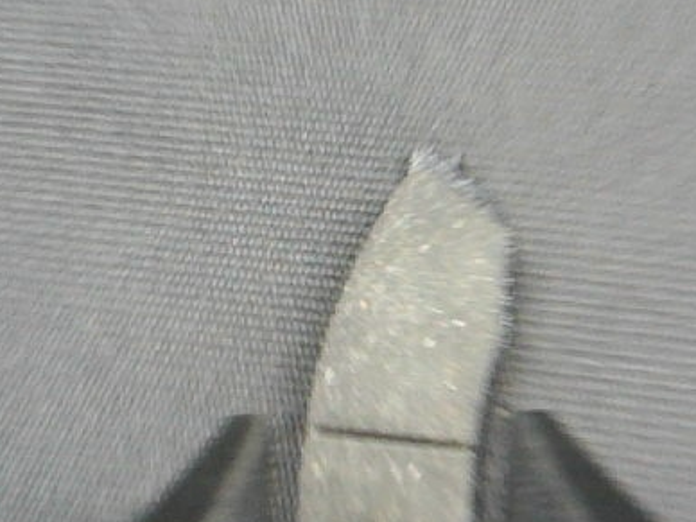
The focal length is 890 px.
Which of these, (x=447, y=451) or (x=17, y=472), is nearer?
(x=447, y=451)

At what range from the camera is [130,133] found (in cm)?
21.2

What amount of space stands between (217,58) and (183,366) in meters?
0.073

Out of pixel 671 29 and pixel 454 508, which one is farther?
pixel 671 29

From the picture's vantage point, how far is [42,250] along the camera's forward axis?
210 millimetres

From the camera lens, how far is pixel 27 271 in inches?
8.25

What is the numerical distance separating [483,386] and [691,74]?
0.281 feet

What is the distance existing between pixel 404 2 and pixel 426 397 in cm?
9.4

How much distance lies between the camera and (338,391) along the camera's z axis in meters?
0.183

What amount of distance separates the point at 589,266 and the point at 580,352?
0.062 feet

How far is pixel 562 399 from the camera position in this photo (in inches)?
7.39

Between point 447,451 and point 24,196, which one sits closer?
point 447,451

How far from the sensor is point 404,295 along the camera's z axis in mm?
184

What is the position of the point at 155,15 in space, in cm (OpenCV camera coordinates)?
(-4.6, -5.9, 21.7)

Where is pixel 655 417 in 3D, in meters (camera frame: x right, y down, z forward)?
(0.065, 0.033, 0.184)

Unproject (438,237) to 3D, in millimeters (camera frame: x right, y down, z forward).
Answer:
(19, -5, 185)

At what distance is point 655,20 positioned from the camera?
200 millimetres

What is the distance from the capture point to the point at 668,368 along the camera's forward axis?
0.609 ft

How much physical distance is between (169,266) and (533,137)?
0.088 metres

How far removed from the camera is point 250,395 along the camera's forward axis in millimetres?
198

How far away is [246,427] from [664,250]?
0.115 m
